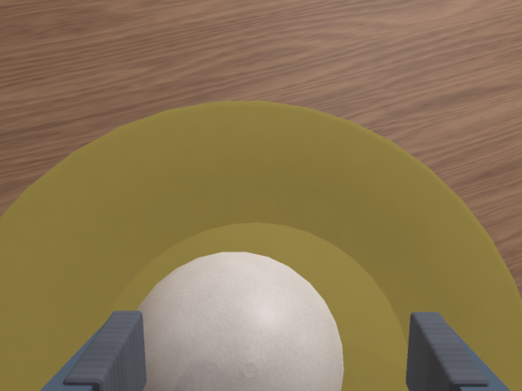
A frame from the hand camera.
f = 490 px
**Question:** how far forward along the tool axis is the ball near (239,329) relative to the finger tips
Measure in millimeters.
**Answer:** 11 millimeters

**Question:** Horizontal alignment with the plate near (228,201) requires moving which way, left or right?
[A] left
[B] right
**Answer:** [A] left

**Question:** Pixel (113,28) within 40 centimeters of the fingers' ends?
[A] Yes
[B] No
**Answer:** [A] Yes

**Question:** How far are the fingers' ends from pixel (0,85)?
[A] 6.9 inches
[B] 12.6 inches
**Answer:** [A] 6.9 inches

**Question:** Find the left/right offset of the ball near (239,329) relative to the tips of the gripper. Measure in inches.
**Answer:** left: 0.4 inches

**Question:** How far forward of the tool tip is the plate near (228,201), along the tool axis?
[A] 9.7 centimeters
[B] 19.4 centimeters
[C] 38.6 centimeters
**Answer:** [A] 9.7 centimeters

